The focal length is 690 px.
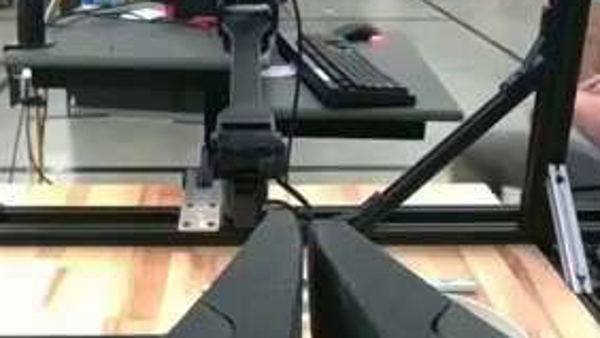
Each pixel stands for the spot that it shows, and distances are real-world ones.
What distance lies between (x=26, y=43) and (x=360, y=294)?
1134 mm

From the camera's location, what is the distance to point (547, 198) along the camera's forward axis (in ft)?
2.69

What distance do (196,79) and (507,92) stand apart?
0.47 meters

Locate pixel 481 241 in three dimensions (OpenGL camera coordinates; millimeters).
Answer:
(213, -84, -846)

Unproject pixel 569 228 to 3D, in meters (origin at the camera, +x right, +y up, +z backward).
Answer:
(0.294, -0.064, -0.792)

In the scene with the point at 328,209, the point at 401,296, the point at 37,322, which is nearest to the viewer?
the point at 401,296

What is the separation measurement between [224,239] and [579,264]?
1.290 ft

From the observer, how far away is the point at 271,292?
0.259 feet

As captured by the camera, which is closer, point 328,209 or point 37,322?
point 37,322

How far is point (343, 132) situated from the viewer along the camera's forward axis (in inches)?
42.53

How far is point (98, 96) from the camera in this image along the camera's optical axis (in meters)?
1.06

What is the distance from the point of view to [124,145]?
9.337 ft

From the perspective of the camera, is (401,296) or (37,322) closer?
(401,296)

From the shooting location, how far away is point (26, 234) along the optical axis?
0.80 metres

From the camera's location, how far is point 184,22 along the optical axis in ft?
4.13

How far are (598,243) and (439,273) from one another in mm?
210

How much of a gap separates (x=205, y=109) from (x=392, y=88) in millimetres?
298

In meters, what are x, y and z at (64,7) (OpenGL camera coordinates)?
(-0.448, 0.307, -1.260)

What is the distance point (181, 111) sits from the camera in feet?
3.52

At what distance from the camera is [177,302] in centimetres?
71.8

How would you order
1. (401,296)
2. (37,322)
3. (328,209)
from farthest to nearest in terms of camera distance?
(328,209) > (37,322) > (401,296)

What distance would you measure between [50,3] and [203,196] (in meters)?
0.56
